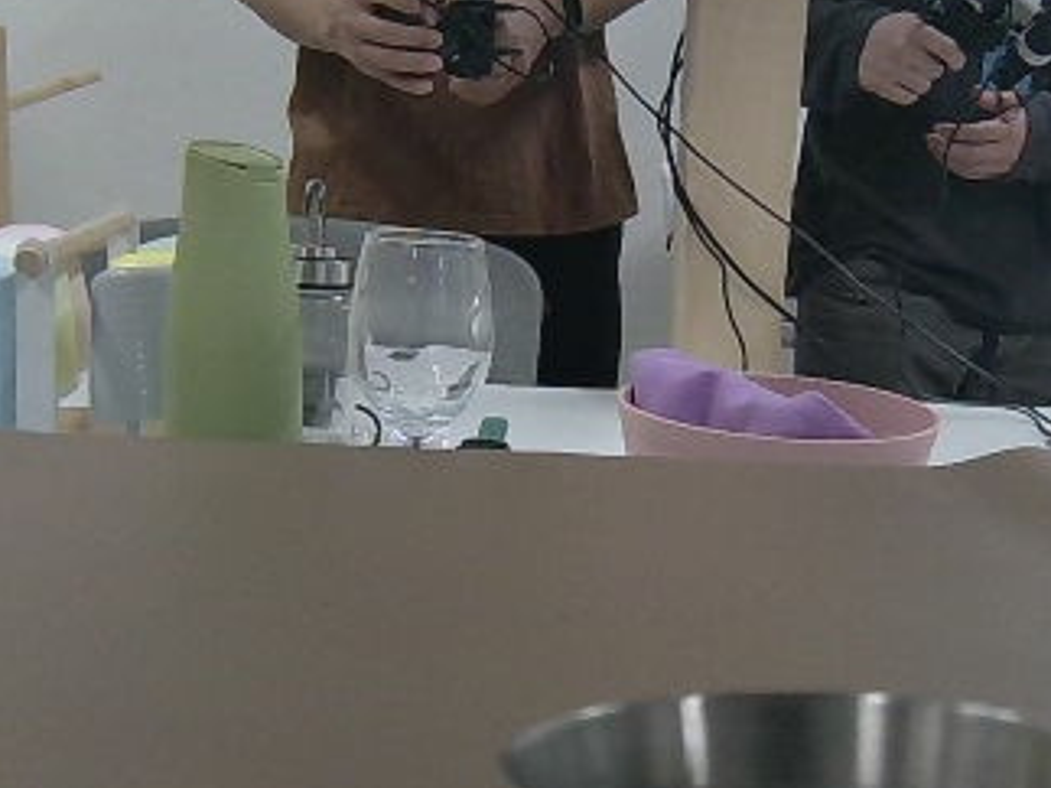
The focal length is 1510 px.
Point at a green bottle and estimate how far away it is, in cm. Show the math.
Pixel: (229, 389)
Opposite edges: (170, 289), (294, 289)
Apparent span = 294 - 170 = 124 px
True span ≈ 6.0 cm
Depth = focal length * true span / apparent span = 1510 * 6.0 / 124 = 73.1 cm
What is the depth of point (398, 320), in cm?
78.3
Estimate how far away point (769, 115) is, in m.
1.30
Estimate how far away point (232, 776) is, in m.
0.38
